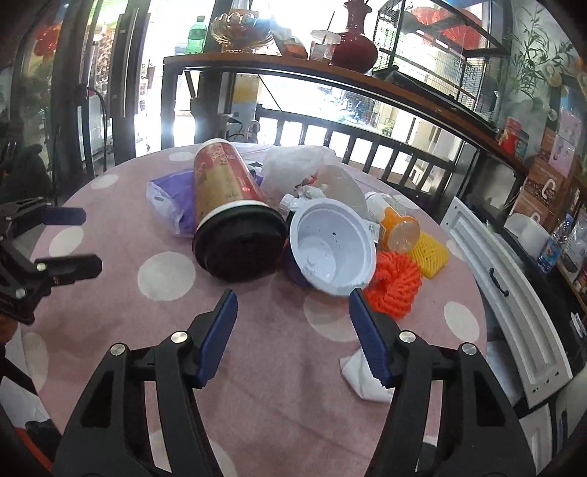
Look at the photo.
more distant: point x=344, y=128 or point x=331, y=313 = point x=344, y=128
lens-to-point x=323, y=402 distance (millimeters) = 143
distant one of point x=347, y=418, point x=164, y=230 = point x=164, y=230
